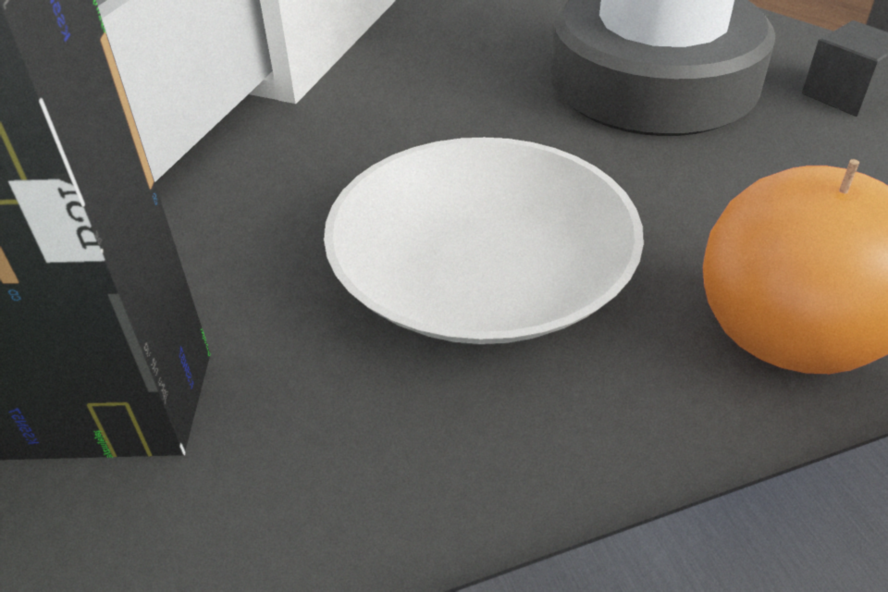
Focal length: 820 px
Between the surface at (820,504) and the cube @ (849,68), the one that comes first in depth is the surface at (820,504).
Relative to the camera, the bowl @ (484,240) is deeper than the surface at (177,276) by 6.9 cm.
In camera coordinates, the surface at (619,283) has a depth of 26.7 cm.
